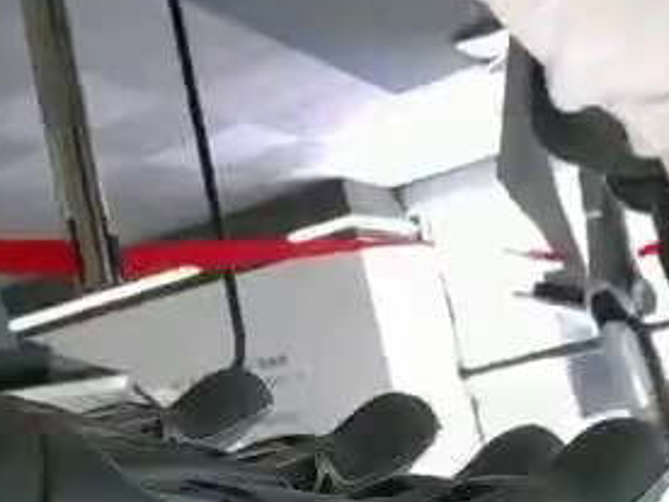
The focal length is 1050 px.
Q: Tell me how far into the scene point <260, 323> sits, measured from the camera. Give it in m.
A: approximately 5.851 m
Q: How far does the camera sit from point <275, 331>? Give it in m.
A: approximately 5.828 m
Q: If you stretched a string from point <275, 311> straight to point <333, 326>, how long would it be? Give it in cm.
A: approximately 34.3 cm
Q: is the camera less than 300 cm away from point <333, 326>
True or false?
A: false
